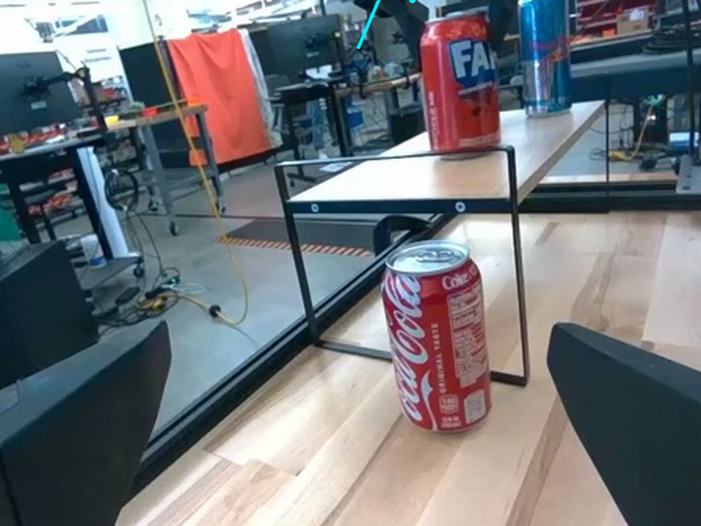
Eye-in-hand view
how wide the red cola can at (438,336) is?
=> I'd say 63 millimetres.
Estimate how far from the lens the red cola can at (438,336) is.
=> Looks like 316 millimetres.
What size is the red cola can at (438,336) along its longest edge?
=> My estimate is 130 millimetres.
